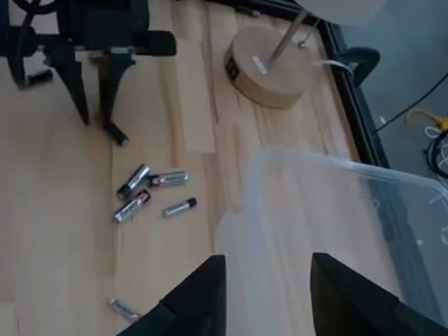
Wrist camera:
Seen from the wrist camera, the black-and-copper Duracell battery at pixel (x=140, y=174) is offset from the fingertips by 11.1 cm left.
Depth-wise, along the approach, the black-and-copper Duracell battery at pixel (x=140, y=174) lies in front of the fingers by 33.0 cm.
